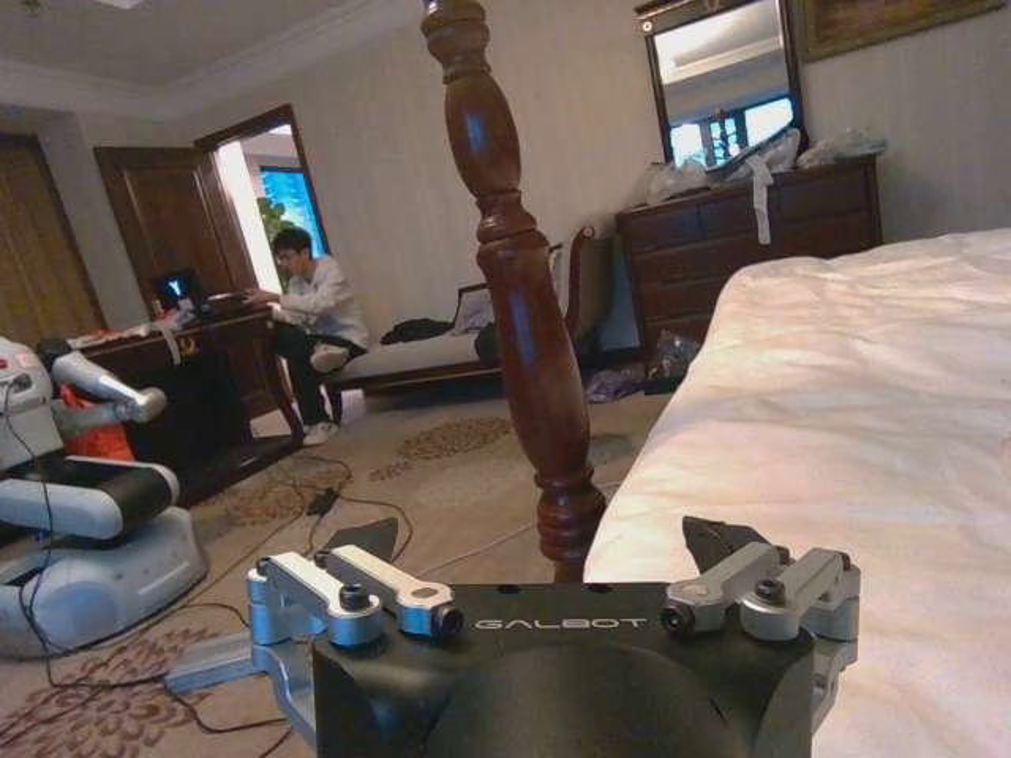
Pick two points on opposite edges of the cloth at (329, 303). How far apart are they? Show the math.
Physical size ≈ 39.6 cm
Opposite edges: (320, 334), (340, 269)
Size in pixels = √((340 − 320)² + (334 − 269)²) = 68 px
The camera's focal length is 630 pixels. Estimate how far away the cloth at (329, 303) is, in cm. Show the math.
Distance from the camera = focal length × physical size / size in pixels = 630 × 39.6 / 68 = 366.9 cm
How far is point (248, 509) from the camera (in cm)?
261.9
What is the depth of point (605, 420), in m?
2.83
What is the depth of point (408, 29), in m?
3.77
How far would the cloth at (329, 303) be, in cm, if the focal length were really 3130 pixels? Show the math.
Distance from the camera = focal length × physical size / size in pixels = 3130 × 39.6 / 68 = 1822.8 cm
